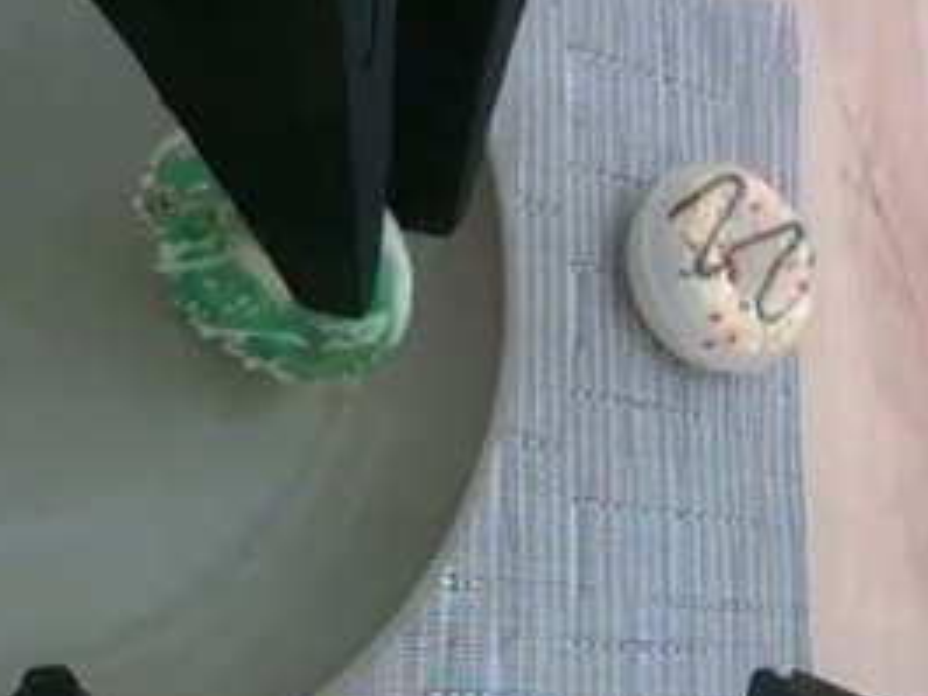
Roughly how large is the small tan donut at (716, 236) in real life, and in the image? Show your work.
Real size ≈ 4.6 cm
Opposite edges: (721, 166), (721, 368)
Apparent size = 368 - 166 = 202 px
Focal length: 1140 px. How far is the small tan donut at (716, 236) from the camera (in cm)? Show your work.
Depth = focal length · real size / apparent size = 1140 · 4.6 / 202 = 26.0 cm
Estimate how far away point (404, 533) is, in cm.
20.3
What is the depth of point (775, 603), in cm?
26.8
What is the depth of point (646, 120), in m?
0.27
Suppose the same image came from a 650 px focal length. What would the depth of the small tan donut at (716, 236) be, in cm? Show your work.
Depth = focal length · real size / apparent size = 650 · 4.6 / 202 = 14.8 cm
